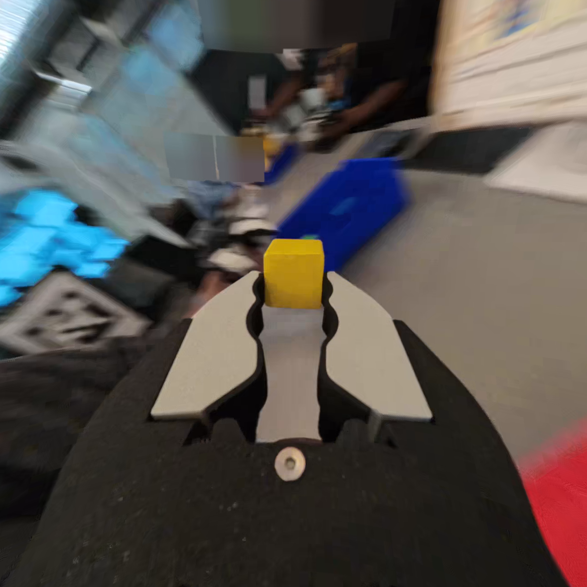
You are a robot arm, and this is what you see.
what is distance of the yellow cube at x=293, y=275 to the camera
Give it in m.
Answer: It's about 0.120 m away.
what is distance of the surface at x=501, y=405 to the camera
Give it in m.
Answer: It's about 0.234 m away.
what is distance of the surface at x=237, y=231 to the camera
Give it in m.
Answer: It's about 0.391 m away.
what is distance of the surface at x=284, y=96 to the camera
Give it in m.
Answer: It's about 1.744 m away.
what is distance of the surface at x=72, y=413 to the camera
Give it in m.
Answer: It's about 0.379 m away.
what is distance of the surface at x=427, y=274 to the camera
Give it in m.
Answer: It's about 0.376 m away.
What's the depth to the surface at x=569, y=24? Give it in m.
Answer: Its depth is about 0.215 m.
Need depth of the surface at x=106, y=142 from the camera. Give it in m.
Answer: The surface at x=106, y=142 sits about 4.154 m away.
